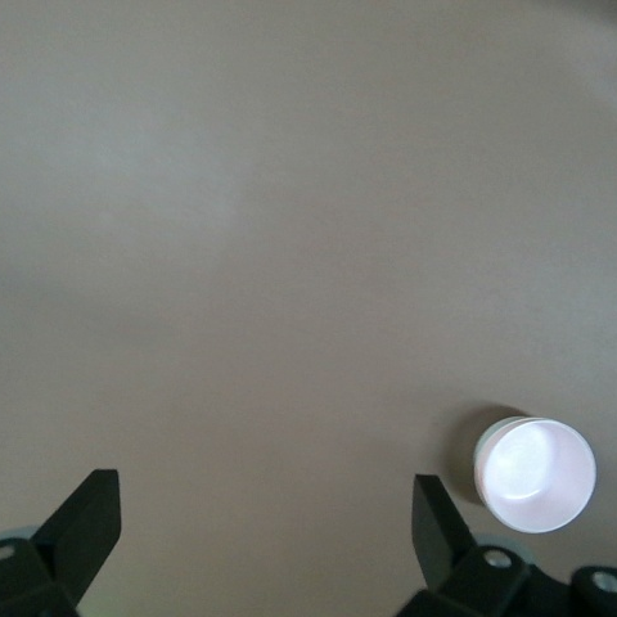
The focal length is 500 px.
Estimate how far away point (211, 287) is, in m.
0.574
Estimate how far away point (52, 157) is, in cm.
57.6
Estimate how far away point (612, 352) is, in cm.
55.4
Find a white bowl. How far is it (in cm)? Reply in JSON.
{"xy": [535, 469], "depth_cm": 54.0}
